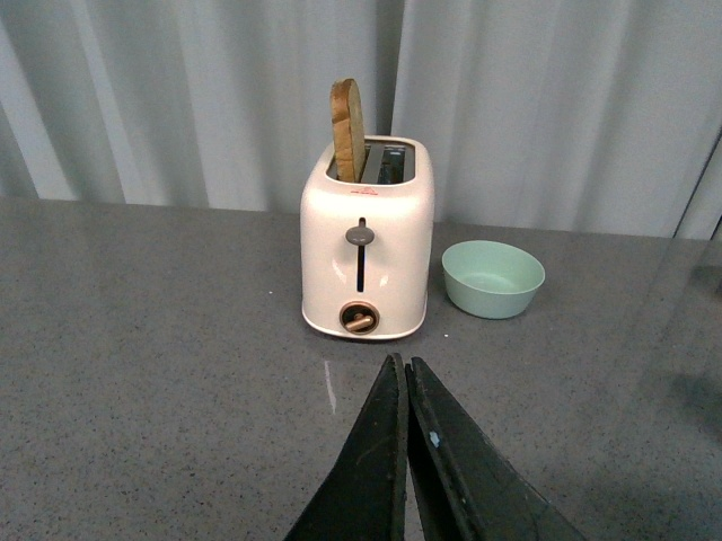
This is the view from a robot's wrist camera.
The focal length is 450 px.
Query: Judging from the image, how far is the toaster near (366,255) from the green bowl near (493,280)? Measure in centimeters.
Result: 24.8 cm
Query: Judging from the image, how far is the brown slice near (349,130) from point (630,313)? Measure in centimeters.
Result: 39.5 cm
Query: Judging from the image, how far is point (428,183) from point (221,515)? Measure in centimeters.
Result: 32.8 cm
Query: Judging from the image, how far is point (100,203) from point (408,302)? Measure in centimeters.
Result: 63.7 cm
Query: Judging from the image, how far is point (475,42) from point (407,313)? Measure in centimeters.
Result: 40.0 cm
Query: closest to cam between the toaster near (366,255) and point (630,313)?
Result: the toaster near (366,255)
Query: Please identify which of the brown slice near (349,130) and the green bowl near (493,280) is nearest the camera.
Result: the brown slice
